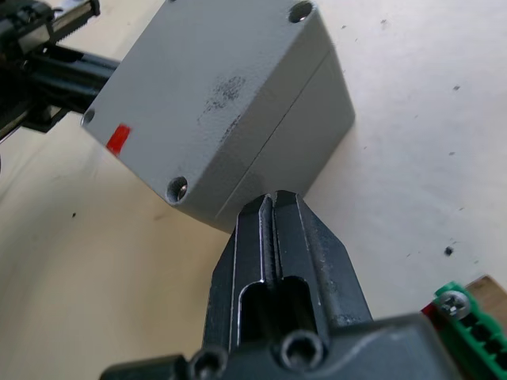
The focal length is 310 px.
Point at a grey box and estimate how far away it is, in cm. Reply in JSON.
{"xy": [227, 94], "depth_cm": 9.5}
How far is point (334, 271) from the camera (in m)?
0.063
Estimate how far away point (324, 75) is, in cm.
10.7
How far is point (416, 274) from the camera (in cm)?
10.7
